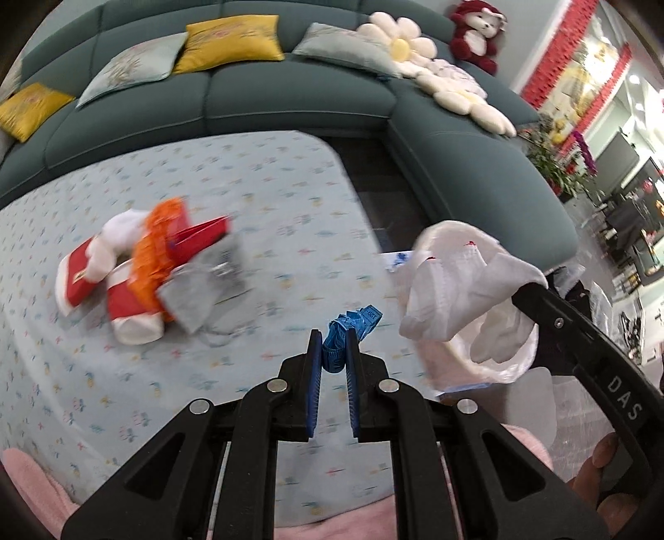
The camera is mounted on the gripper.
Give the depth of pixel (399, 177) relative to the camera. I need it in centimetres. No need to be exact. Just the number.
116
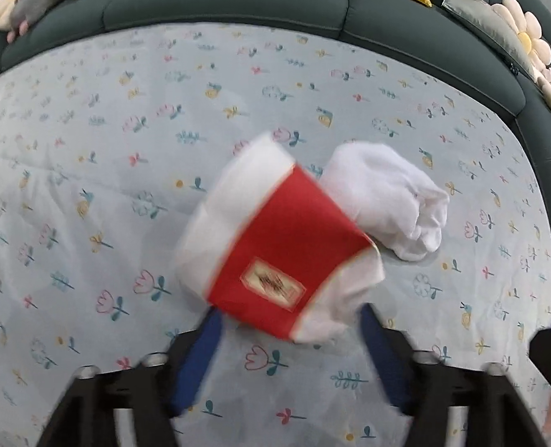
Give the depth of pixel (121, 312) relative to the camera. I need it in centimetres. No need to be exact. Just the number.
13
